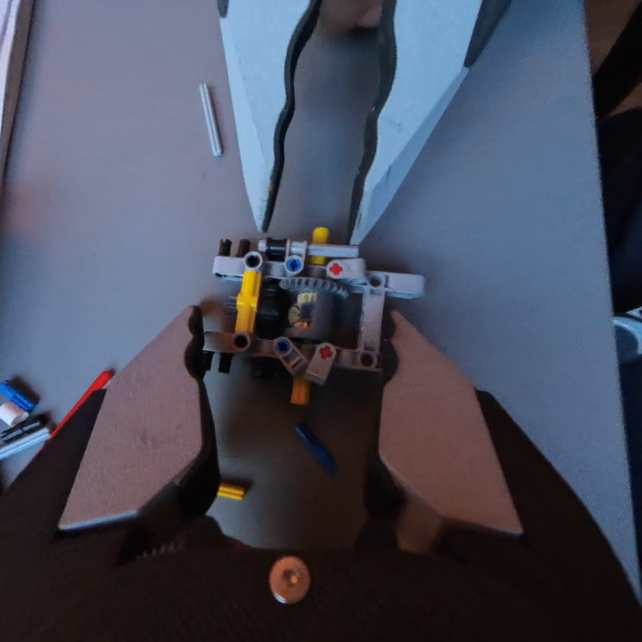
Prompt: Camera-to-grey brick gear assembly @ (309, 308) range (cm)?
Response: ~13.4 centimeters.

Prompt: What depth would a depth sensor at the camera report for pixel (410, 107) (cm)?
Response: ~11.5 centimeters.

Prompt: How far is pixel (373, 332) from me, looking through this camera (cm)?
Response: ~13.6 centimeters.

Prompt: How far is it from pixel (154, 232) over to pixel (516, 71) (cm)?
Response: ~20.4 centimeters.

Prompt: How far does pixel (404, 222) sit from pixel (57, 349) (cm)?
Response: ~16.7 centimeters.

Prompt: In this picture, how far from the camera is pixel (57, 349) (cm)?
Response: ~13.8 centimeters.

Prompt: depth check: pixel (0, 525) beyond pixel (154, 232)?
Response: No.

